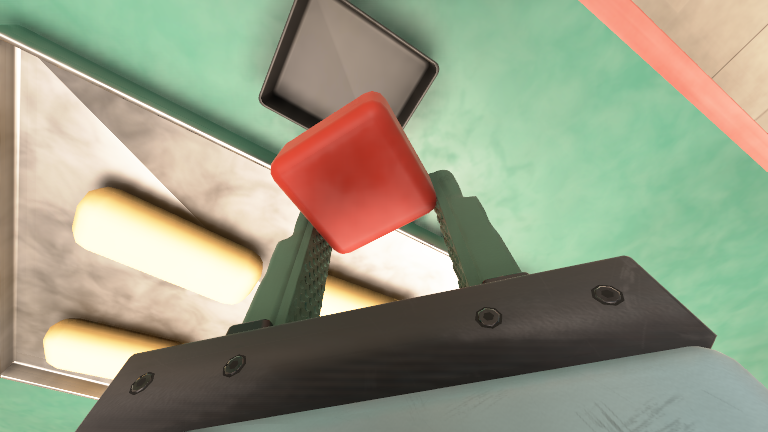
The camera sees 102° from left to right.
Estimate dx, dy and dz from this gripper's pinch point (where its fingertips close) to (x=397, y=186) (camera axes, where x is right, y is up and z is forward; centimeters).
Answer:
(0.7, 0.5, -3.6)

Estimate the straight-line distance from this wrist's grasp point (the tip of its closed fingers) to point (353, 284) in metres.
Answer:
0.33

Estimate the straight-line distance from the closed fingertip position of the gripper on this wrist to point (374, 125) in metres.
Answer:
0.05

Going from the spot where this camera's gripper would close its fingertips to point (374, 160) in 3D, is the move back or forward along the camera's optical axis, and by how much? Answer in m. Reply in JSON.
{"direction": "back", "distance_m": 0.041}

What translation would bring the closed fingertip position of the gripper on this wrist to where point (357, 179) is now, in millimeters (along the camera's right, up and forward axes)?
(-7, 7, -38)

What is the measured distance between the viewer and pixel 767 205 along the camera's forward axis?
442 mm

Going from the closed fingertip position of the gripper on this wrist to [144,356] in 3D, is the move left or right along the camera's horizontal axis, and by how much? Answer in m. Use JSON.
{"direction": "left", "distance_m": 0.052}

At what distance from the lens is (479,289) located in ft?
0.21

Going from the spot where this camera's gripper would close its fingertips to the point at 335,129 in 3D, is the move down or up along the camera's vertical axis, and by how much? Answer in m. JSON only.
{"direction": "up", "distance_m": 0.024}

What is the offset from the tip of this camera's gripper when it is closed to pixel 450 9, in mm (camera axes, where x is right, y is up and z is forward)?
(68, 198, 159)

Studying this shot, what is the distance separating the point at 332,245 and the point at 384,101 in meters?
0.06

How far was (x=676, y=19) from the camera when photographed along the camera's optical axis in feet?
3.47

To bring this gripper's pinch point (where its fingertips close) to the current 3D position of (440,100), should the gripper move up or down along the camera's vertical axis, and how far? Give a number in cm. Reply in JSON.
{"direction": "up", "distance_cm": 12.5}

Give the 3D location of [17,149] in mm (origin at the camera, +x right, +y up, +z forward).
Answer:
(-423, 77, 363)

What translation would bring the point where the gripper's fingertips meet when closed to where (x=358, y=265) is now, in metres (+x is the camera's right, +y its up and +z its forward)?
(-0.036, -0.079, 0.315)

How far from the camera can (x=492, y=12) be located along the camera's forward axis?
31.4 cm

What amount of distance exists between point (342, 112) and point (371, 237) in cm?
5.0

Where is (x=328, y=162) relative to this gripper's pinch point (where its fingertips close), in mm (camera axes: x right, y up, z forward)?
(-17, 13, -41)

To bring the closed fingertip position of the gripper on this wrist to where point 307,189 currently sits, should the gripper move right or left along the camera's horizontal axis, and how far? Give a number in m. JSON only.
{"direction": "left", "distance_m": 0.026}

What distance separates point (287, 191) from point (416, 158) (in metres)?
0.05
